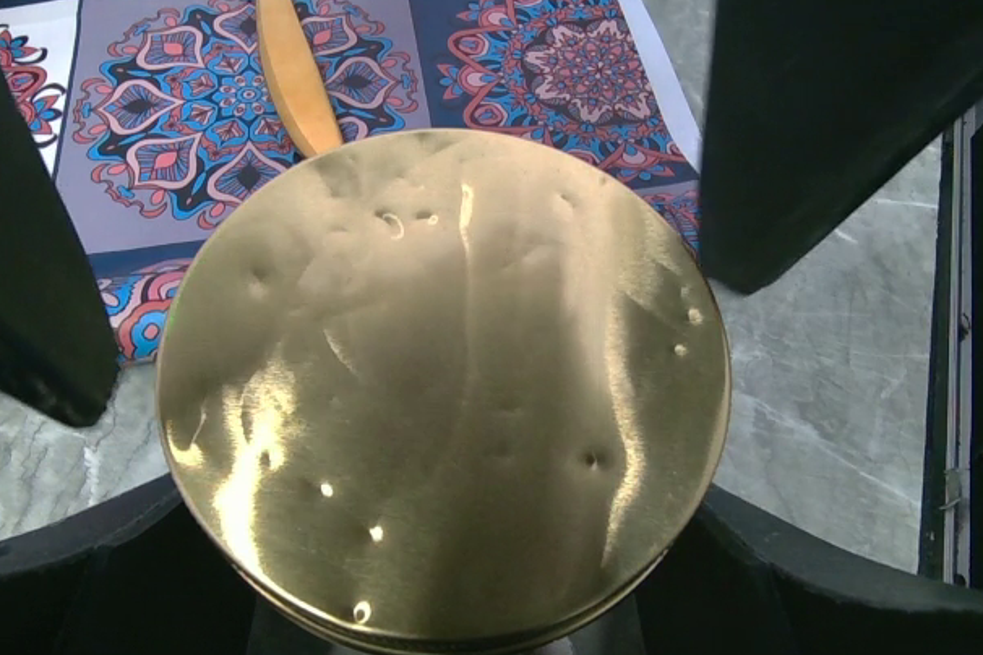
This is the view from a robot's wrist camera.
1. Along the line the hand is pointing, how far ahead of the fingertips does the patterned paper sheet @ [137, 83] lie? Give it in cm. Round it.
~12 centimetres
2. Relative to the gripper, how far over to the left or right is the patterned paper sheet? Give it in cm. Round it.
11 centimetres to the left
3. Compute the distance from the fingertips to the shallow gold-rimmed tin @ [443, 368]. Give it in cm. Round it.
~6 centimetres
